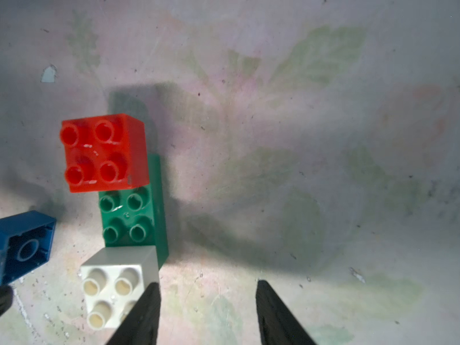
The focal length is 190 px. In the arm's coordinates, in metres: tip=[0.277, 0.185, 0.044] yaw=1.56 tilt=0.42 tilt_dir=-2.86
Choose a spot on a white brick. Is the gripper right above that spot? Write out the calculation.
White brick: at (116, 283)
Going straight down, the gripper lands at: (209, 256)
Gap right in the picture ≈ -0.037 m
Gap up in the picture ≈ 0.008 m (measured parallel to the ground, though from here the point appears below the landing spot)
Picture right, in the arm's axes = (cos(yaw), sin(yaw)) = (cos(1.56), sin(1.56)) = (0.011, 1.000)
Picture up, in the arm's axes = (-sin(yaw), cos(yaw)) = (-1.000, 0.011)
Move = gap right × picture right + gap up × picture up = -0.037 × (0.011, 1.000) + 0.008 × (-1.000, 0.011) = (-0.008, -0.037) m
Goal = tip + move = (0.277, 0.185) + (-0.008, -0.037) = (0.269, 0.148) m
Length of the move = √((-0.008)² + (-0.037)²) = 0.038 m
Lined up (within 0.02 m)? 0.038 ≥ 0.02, so no
